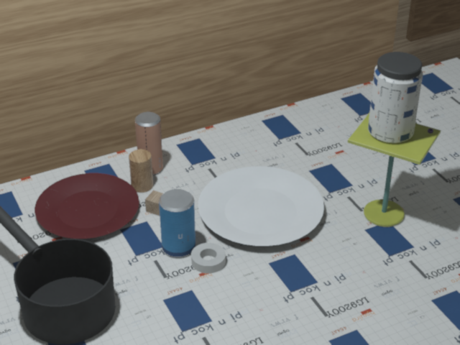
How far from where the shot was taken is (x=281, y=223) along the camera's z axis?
1.768 m

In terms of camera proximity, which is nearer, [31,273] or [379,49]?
[31,273]

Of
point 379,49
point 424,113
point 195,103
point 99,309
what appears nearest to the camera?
point 99,309

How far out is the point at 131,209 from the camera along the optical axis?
1.787m

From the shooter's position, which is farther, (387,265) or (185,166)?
(185,166)

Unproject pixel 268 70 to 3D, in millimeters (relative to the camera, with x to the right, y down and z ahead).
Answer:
(105, -280, 2414)

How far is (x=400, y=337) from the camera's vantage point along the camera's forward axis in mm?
1532

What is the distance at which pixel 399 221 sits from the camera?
177.1 centimetres

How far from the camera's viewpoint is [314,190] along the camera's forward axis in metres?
1.825

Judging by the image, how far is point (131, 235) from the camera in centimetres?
174.6

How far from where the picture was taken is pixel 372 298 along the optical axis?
160.7 centimetres

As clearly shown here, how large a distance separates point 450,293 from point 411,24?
2.294 meters

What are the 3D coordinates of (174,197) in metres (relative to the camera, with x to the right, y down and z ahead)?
(-0.104, 0.046, 1.647)

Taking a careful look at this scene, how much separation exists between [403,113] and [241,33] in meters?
0.793

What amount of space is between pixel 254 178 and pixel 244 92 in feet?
1.944

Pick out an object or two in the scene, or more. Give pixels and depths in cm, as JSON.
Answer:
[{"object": "cylinder", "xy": [141, 170], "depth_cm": 181.8}, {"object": "can", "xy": [150, 138], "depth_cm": 183.9}]

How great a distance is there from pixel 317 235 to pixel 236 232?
0.160 m

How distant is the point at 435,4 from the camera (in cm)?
370.6
